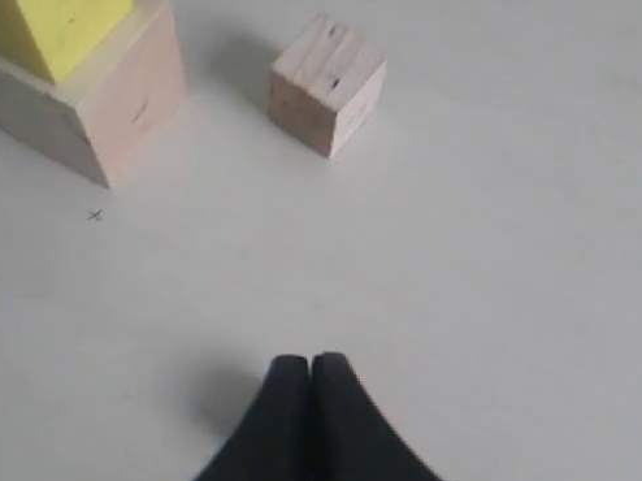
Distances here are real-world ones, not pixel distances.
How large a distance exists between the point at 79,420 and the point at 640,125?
0.372 m

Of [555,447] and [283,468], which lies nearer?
[283,468]

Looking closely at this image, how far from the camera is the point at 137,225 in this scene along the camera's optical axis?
1.194 ft

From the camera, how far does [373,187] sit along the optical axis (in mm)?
383

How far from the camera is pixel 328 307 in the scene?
1.153 feet

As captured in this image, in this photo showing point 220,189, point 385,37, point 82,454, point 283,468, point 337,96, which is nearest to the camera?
point 283,468

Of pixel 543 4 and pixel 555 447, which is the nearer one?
pixel 555 447

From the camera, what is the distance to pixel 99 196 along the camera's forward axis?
1.212ft

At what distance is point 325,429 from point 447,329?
27.0 centimetres

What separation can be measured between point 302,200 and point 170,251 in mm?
81

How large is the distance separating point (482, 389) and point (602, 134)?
184 mm

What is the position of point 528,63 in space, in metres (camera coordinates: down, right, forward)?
(-0.118, 0.137, 0.428)

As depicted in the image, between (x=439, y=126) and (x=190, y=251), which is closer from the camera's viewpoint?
(x=190, y=251)

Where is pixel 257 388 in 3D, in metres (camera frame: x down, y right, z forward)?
(0.076, -0.032, 0.331)

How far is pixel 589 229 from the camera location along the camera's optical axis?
38.1 centimetres

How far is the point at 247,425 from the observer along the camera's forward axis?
0.295ft

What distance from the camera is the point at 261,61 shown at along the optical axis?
0.417 meters

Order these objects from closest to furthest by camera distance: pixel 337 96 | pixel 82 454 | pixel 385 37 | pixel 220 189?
pixel 82 454
pixel 337 96
pixel 220 189
pixel 385 37

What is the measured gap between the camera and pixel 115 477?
30.8 centimetres

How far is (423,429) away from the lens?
1.079 feet

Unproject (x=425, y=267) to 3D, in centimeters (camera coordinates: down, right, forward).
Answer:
(1.5, 5.9, 36.5)

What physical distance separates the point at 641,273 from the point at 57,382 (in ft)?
1.058

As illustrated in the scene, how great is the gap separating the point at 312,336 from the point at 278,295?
29mm
